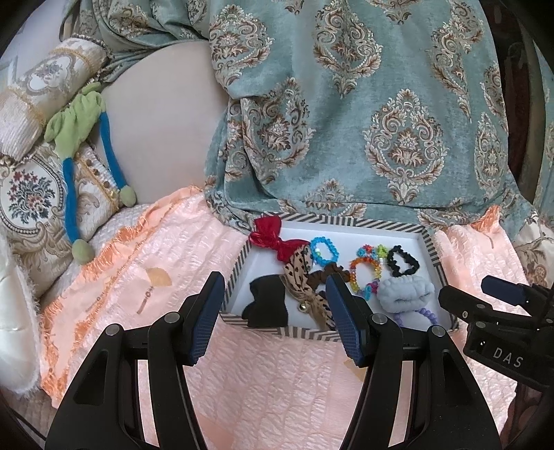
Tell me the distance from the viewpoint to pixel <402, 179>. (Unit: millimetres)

405 mm

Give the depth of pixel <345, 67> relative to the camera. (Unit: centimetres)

34 cm

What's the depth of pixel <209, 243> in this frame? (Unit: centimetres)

40 cm

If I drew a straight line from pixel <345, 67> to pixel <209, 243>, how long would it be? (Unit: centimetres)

46 cm

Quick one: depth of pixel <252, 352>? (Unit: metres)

0.23 m

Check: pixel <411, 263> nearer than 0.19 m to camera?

no

